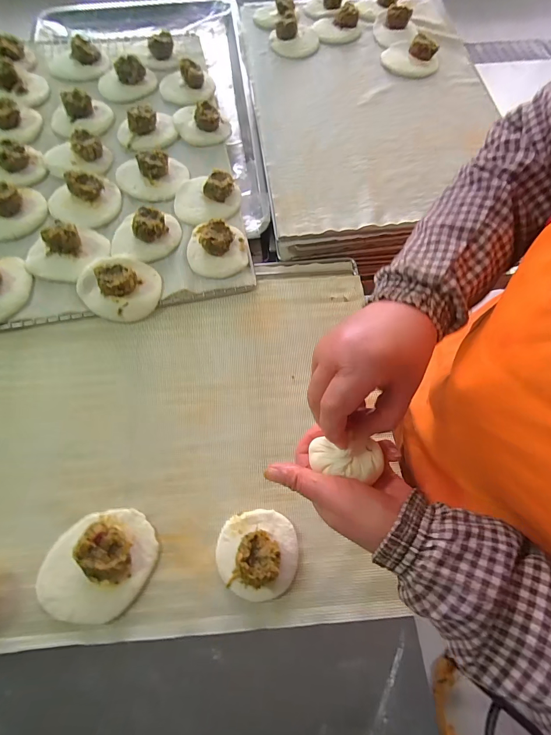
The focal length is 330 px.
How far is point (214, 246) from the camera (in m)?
0.425
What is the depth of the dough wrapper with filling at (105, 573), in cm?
31.8
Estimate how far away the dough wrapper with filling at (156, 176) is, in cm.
48.6
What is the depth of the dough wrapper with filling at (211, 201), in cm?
47.6
